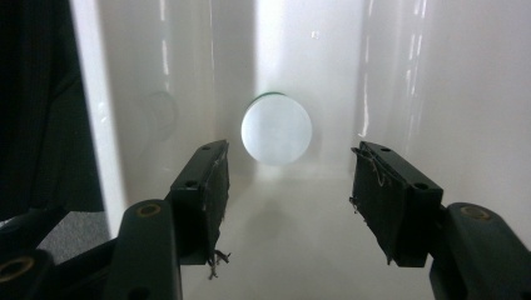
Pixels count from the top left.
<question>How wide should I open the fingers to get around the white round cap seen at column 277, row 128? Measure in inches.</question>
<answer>1.5</answer>
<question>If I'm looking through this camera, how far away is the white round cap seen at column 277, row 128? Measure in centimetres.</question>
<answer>15.0</answer>
